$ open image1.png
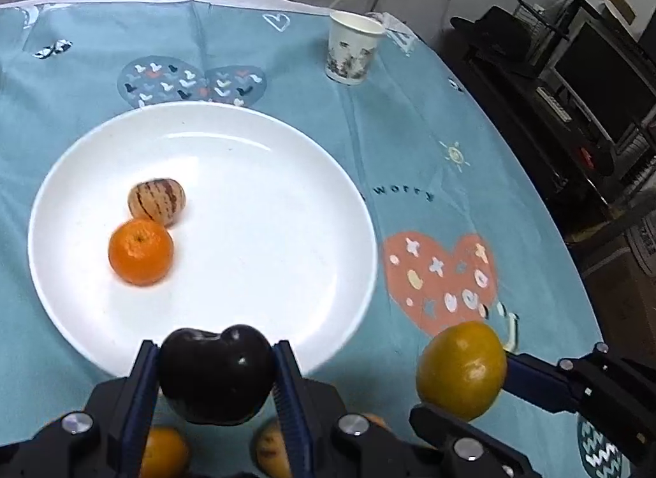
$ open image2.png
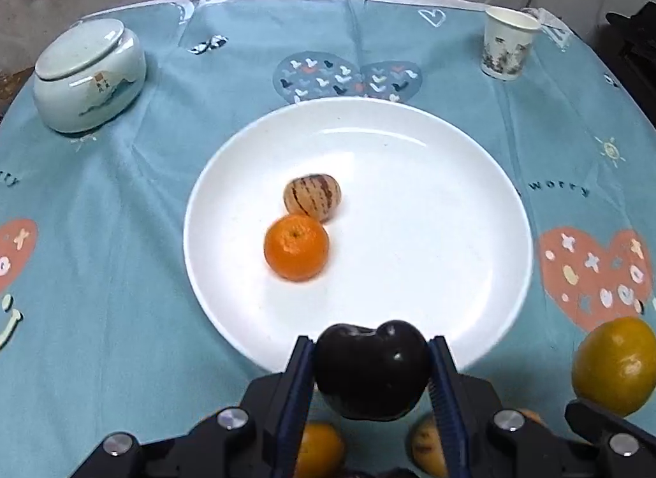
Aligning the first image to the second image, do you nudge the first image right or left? right
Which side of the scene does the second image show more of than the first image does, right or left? left
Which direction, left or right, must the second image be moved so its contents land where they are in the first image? left
